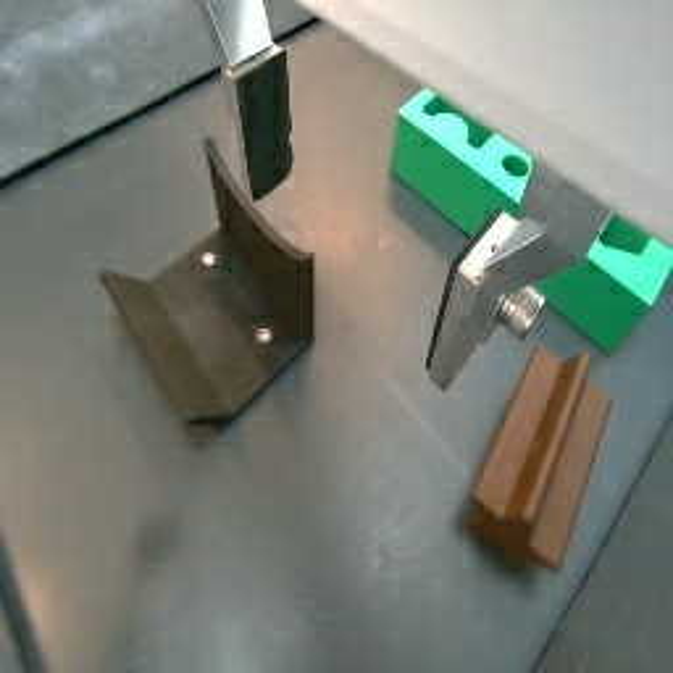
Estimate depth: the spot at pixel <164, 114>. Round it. 44cm
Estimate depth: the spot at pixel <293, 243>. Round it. 36cm
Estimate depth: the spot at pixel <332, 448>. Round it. 28cm
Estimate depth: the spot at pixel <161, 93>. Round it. 44cm
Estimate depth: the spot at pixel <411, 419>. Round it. 29cm
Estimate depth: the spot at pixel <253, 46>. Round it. 15cm
